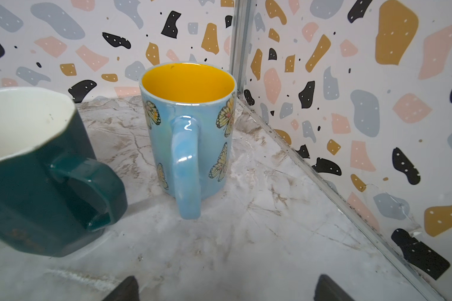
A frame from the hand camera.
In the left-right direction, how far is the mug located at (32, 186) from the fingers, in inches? left 4.5 inches
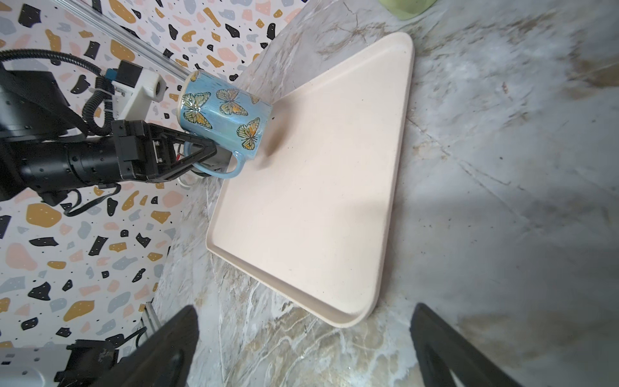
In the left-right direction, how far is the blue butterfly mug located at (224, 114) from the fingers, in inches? left 4.4 inches
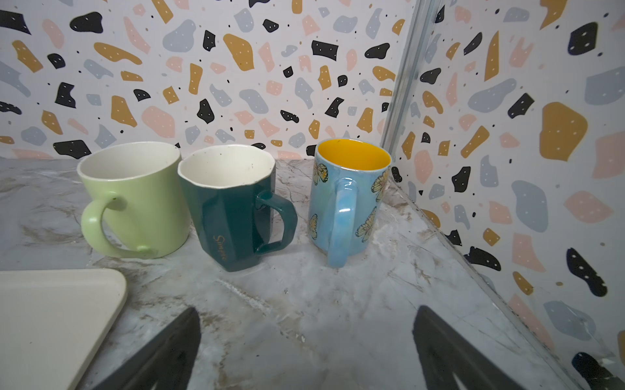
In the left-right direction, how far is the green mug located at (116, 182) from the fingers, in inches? left 6.4 inches
